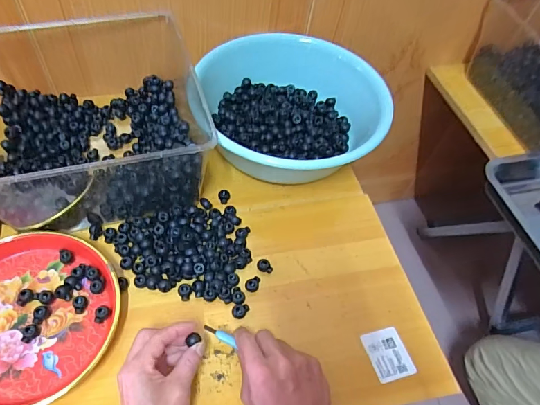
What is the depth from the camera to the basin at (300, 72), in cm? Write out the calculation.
Edge pixels: (206, 104), (393, 104)
Physical size across the view: about 30.1 cm
Size in pixels = 393 - 206 = 187 px
Focal length: about 390 px
Distance from the camera = focal length * physical size / size in pixels = 390 * 30.1 / 187 = 62.8 cm
